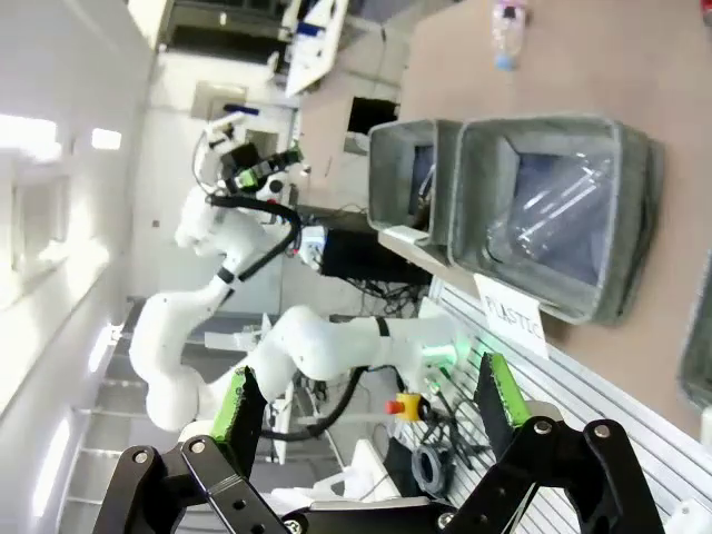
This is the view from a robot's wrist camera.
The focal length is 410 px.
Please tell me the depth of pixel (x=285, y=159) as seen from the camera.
About 0.69 metres.

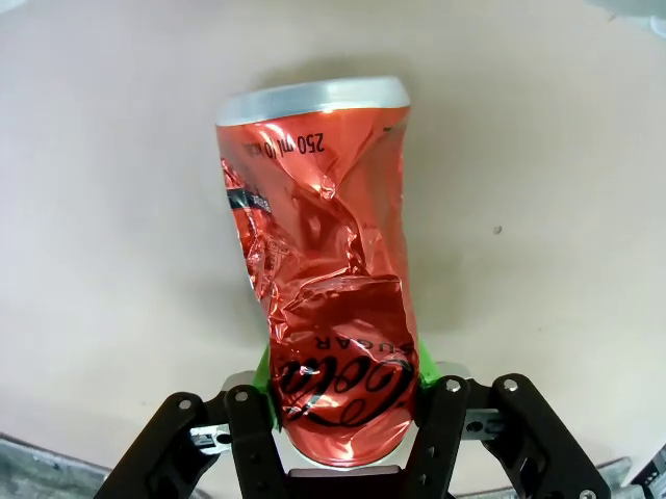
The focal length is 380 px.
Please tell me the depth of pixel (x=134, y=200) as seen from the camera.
About 0.13 metres.

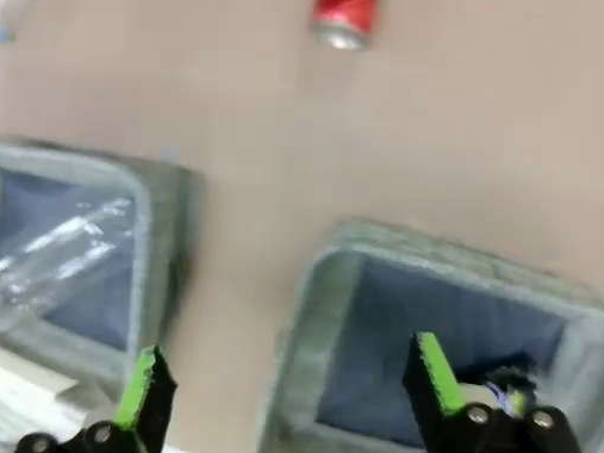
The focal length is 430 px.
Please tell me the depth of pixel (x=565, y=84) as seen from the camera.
About 0.26 metres.

